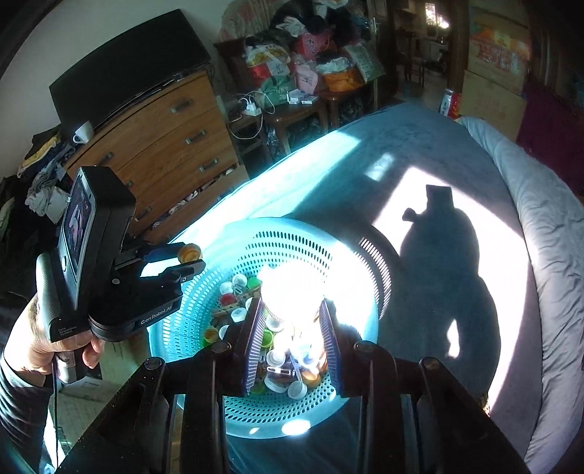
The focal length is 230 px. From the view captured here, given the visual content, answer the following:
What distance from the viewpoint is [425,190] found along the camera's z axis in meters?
0.520

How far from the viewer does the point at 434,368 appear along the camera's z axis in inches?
2.39

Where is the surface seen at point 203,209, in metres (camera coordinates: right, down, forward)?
(-0.490, -0.211, 1.176)

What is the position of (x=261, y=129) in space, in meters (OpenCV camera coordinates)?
(-0.176, -0.694, 1.182)

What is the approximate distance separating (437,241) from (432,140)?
1.577 feet

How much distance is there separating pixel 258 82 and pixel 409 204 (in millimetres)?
1159

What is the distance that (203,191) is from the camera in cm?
113.2

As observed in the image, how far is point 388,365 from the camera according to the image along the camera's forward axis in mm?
65

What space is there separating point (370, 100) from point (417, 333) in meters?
1.922

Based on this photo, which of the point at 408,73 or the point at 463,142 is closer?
the point at 463,142

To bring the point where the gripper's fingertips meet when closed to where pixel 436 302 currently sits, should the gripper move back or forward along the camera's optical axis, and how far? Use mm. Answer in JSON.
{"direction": "forward", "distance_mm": 234}

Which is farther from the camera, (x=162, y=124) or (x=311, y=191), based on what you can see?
(x=162, y=124)

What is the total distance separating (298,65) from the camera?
3.636 feet

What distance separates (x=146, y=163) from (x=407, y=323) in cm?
114.9

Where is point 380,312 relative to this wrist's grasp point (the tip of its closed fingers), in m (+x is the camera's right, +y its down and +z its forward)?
(0.163, 0.081, 0.247)

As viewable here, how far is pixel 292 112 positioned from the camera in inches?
44.76

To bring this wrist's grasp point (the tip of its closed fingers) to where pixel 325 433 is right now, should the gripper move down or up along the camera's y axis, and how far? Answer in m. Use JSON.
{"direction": "down", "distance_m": 0.265}

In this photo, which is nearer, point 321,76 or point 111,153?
point 111,153

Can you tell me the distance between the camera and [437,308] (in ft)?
1.171

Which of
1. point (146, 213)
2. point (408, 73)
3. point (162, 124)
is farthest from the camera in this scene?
point (408, 73)

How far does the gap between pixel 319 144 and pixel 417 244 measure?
462 millimetres

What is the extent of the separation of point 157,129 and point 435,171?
1115 mm

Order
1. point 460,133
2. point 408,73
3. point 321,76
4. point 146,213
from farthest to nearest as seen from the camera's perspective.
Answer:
1. point 408,73
2. point 321,76
3. point 146,213
4. point 460,133

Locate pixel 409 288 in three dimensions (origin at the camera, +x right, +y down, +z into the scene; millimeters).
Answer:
(230, 80, 391)

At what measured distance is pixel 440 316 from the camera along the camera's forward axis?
34.7 cm

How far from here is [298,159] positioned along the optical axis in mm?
660

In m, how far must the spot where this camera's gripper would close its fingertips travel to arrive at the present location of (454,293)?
0.411
